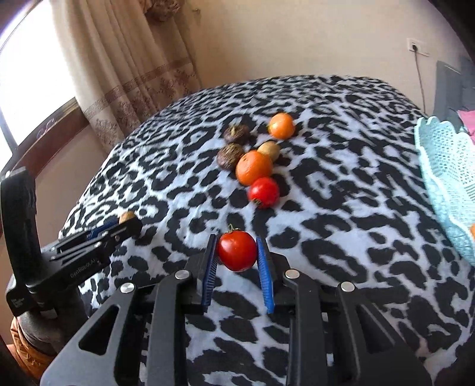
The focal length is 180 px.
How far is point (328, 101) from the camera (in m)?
0.285
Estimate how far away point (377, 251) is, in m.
0.114
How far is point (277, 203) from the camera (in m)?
0.178
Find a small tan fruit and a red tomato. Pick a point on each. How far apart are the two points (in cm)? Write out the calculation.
Small tan fruit: pixel (269, 148), depth ≈ 20.8 cm
Red tomato: pixel (264, 193), depth ≈ 16.8 cm
Difference across the image ≈ 5.6 cm
Depth difference = 20.8 − 16.8 = 4.0 cm
Straight-line distance = √(difference across the image² + depth difference²) = √(5.6² + 4.0²) = 6.9 cm
